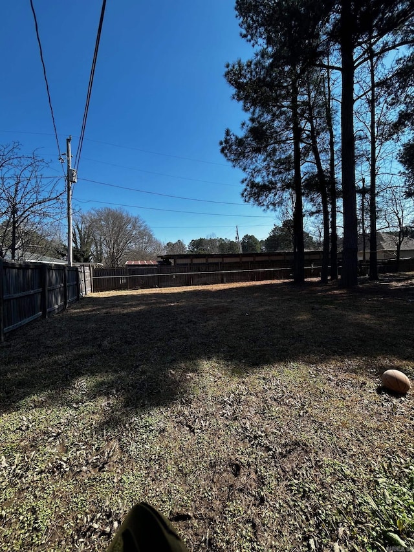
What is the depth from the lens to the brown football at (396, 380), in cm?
213.7
